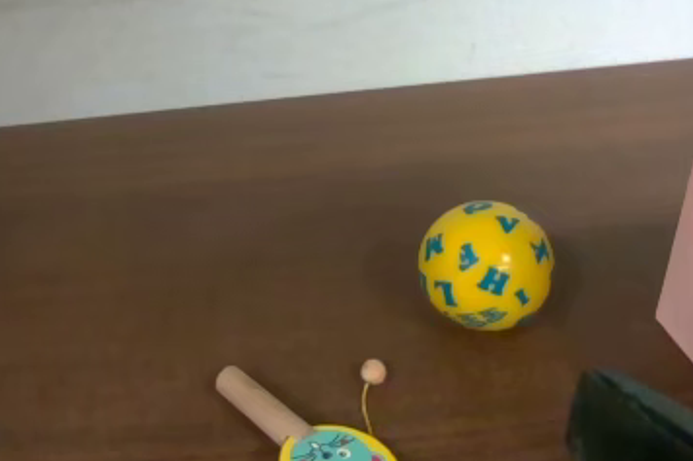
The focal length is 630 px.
Q1. How far off is the yellow ball seen at (483, 257) from whoever took this picture? No need to be exact. Say it as you would aloud.
A1. Twelve inches

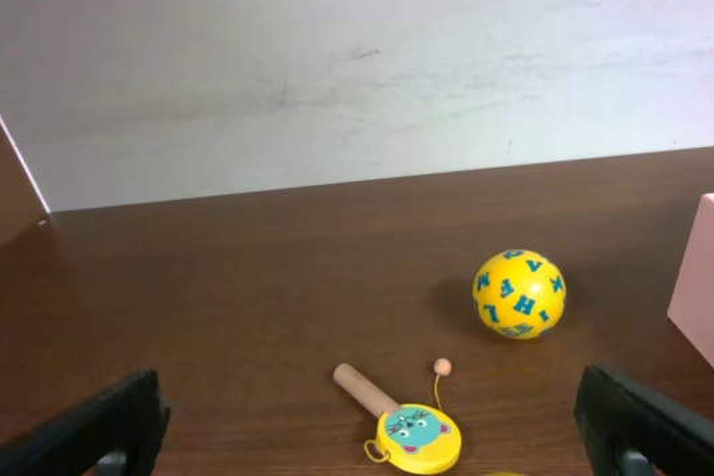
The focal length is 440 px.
Q2. How far off is the yellow ball seen at (517, 290) from whoever took this picture? No need to be exact. Say it as you would aloud.
A2. Twelve inches

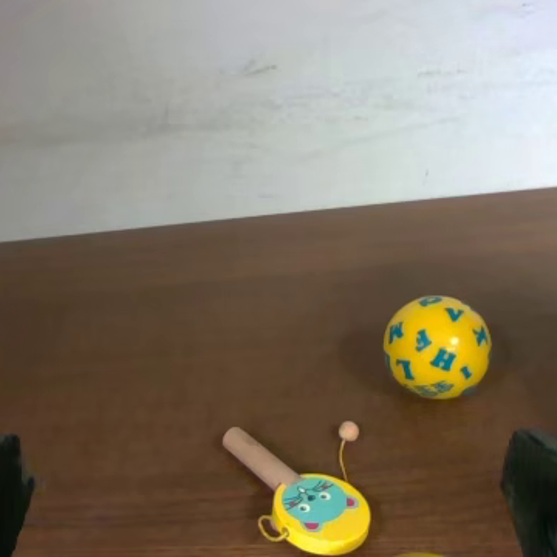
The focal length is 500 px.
Q3. How far off is the yellow ball seen at (435, 342) from whoever took this picture? No need to be exact. Say it as you would aloud.
A3. Twelve inches

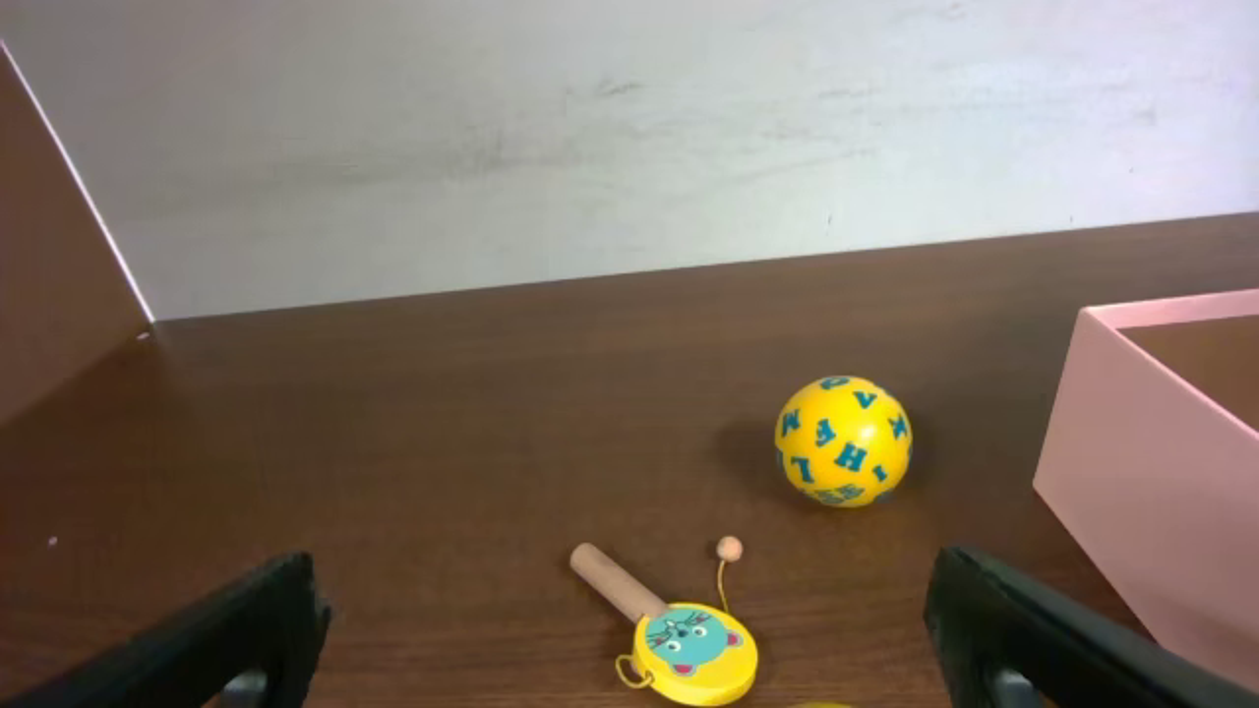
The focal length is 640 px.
Q4. How far off is the yellow ball from whoever took this picture? No need to be exact. Say it as you would aloud.
A4. Twelve inches

